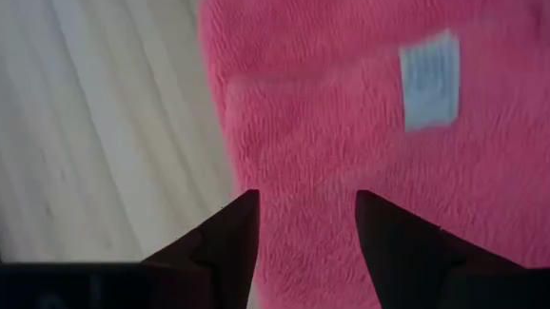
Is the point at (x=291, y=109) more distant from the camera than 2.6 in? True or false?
True.

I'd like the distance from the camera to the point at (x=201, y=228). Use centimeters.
Somewhere near 7.5 cm.

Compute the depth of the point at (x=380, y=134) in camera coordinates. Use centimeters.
13.3 cm, roughly.

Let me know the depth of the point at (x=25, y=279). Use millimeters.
The point at (x=25, y=279) sits about 35 mm away.

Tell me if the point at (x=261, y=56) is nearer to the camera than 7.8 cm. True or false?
False.

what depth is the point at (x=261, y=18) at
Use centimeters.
Roughly 14.1 cm from the viewpoint.

